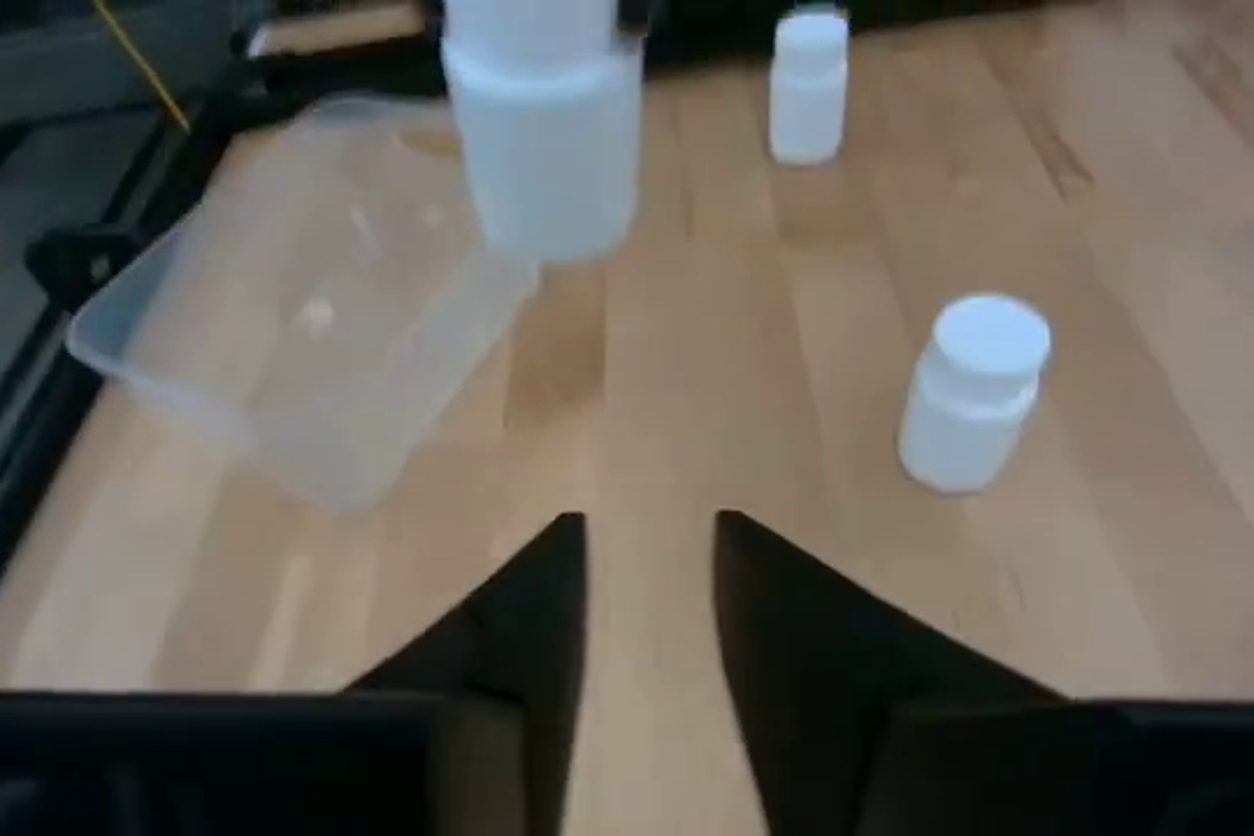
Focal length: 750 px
Question: Rotating the picture 90 degrees counterclockwise, which would sit farther right, the white cap @ [818, 54] or the bottle @ [974, 391]?
Answer: the bottle

Question: If the image is revealed gradually from the bottom up, which of the white cap @ [818, 54] or the bottle @ [974, 391] appears last?
Answer: the white cap

Question: If they were matching objects, which would take up fewer pixels in this wrist-camera shot, the white cap @ [818, 54] or the bottle @ [974, 391]?
Answer: the white cap

Question: Would a stick that only spans the distance from the camera to the white cap @ [818, 54] be long enough to touch the bottle @ [974, 391] from the camera?
Answer: yes

